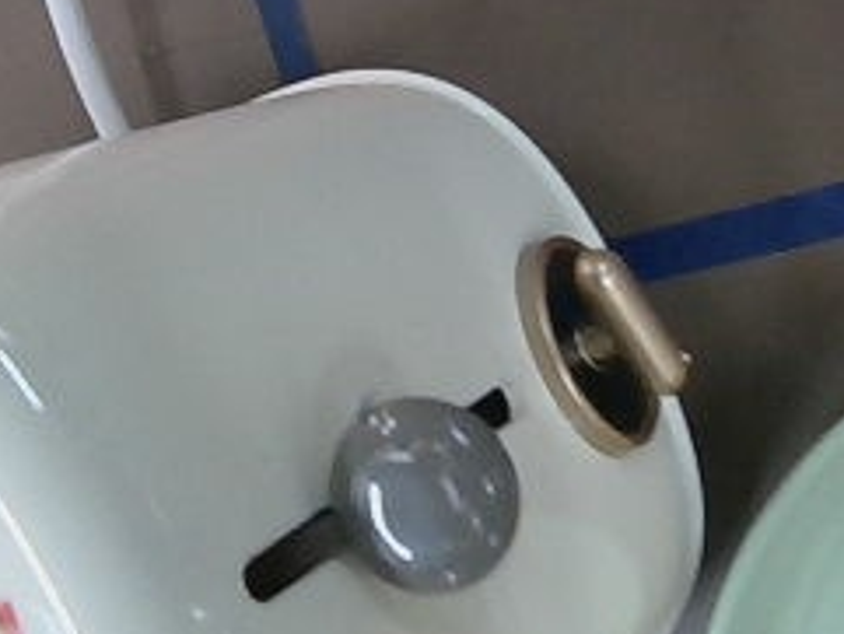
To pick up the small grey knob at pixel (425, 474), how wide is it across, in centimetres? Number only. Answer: 2.2
